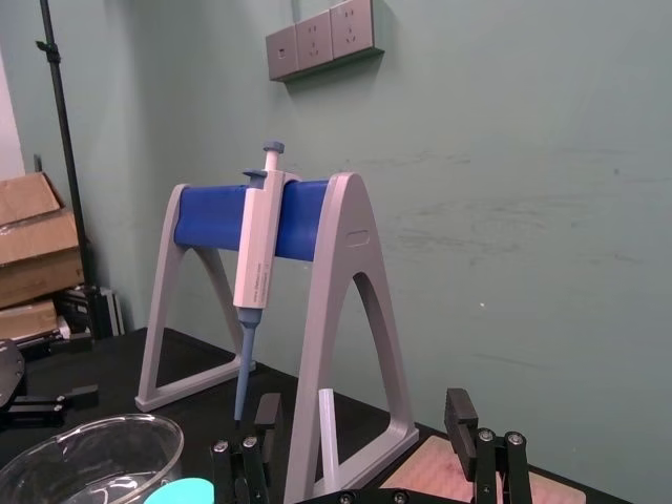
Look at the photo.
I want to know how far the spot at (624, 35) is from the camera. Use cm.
50.0

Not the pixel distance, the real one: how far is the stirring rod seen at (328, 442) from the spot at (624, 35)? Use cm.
59.2

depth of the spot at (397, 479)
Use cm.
29.9

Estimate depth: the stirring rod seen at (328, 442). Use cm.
18.2

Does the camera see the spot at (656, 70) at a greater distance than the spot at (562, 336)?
no

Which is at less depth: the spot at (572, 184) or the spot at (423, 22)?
spot at (572, 184)

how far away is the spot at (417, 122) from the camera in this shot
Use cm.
68.9

